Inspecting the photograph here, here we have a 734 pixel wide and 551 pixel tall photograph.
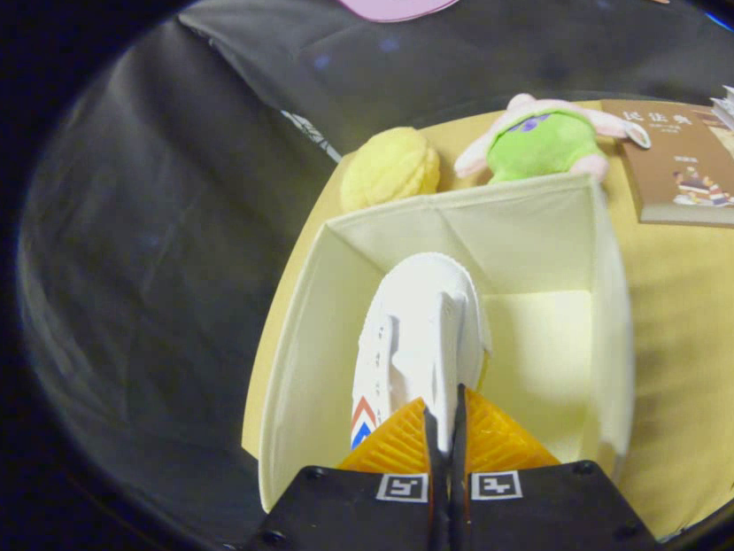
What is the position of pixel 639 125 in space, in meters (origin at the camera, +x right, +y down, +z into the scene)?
(0.343, -0.253, 0.208)

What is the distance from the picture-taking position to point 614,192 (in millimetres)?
239

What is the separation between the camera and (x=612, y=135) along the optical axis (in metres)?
0.215

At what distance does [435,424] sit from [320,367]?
0.497 ft

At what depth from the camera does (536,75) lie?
0.412 metres

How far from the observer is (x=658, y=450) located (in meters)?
0.106

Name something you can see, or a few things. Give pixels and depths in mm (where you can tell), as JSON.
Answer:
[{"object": "green plush toy", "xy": [541, 142], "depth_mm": 230}, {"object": "yellow plush", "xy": [390, 168], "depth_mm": 396}, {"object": "white shoe", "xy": [417, 335]}, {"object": "open storage box", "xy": [300, 344], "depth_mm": 227}, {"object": "yellow counter", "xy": [707, 326]}]

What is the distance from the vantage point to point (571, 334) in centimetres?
21.4

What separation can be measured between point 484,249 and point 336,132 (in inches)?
30.79

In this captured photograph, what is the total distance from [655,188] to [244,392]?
35.68 inches

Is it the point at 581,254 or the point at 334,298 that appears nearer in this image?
the point at 581,254

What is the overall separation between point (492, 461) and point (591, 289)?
0.726 ft

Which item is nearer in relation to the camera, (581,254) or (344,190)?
(581,254)

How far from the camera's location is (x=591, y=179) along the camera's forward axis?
112mm

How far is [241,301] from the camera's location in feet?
2.280

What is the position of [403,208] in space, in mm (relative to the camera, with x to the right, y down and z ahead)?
(24, -55, 204)

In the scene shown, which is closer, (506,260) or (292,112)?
(506,260)

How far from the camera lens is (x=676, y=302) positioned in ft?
0.506
